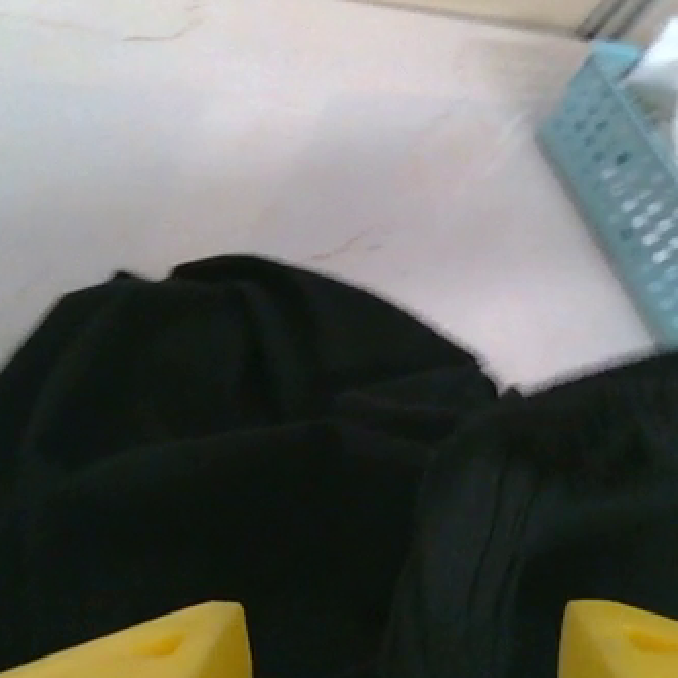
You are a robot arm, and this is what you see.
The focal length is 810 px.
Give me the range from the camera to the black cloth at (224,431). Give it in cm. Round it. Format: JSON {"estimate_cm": 31}
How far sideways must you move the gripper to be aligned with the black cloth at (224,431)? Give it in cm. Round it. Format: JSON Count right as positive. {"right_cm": -7}
